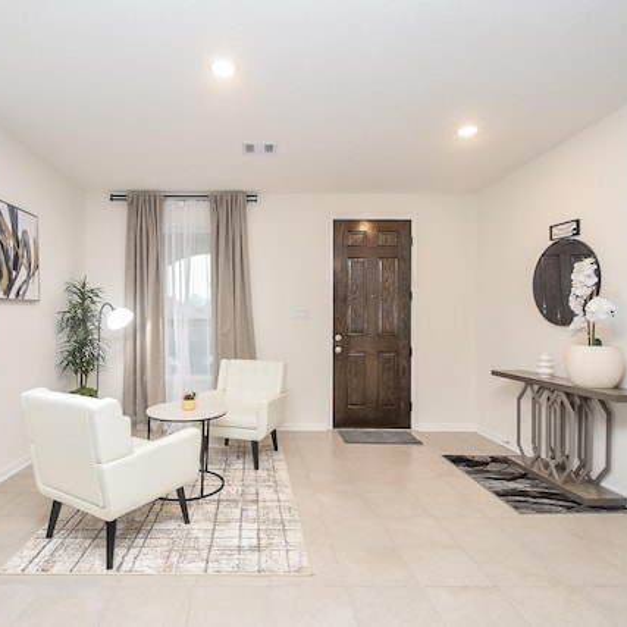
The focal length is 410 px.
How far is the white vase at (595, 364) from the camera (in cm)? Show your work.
Edge pixels: (565, 366), (624, 366)
Real size ≈ 39.0 cm
Size in the image = 624 - 565 = 59 px
Depth = focal length · real size / size in the image = 410 · 39.0 / 59 = 271.0 cm
